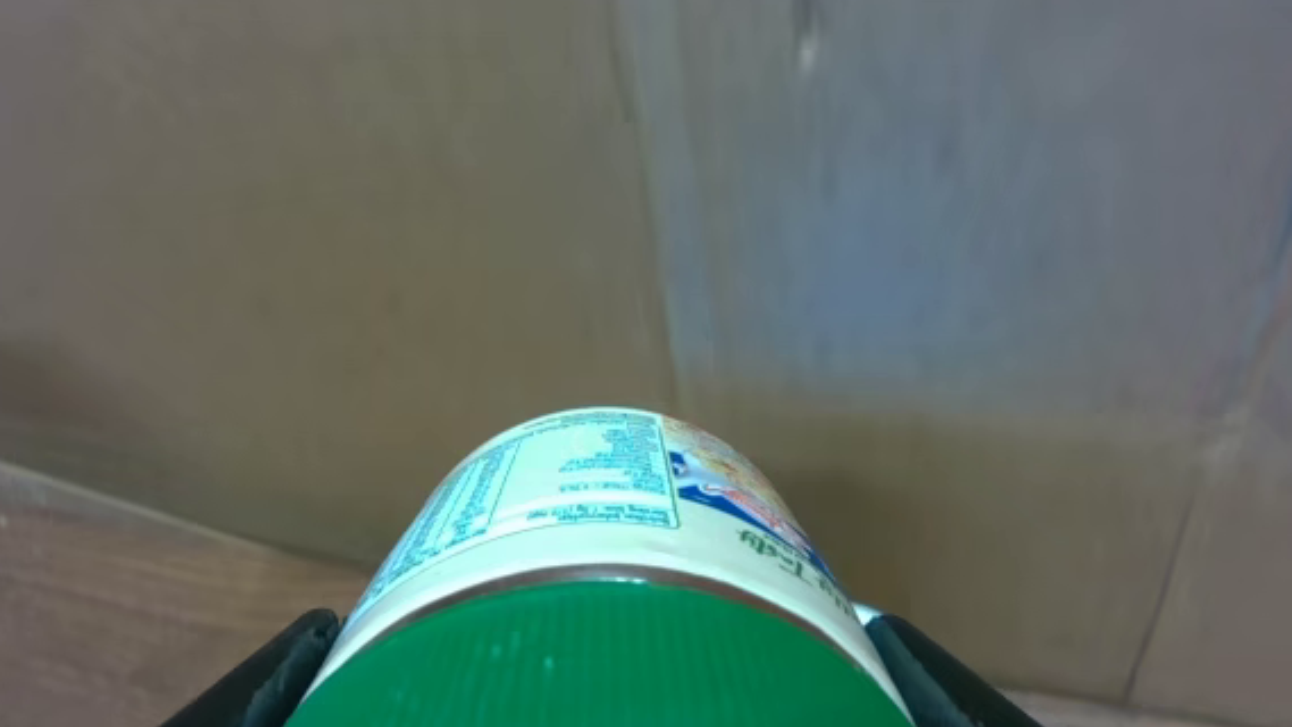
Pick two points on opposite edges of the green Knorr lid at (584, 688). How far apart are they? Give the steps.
Physical size ≈ 5.2 cm
Opposite edges: (319, 688), (877, 688)
Size in the image = 877 − 319 = 558 px
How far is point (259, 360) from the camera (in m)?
0.302
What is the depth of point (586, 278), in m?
0.222
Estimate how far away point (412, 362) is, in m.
0.269
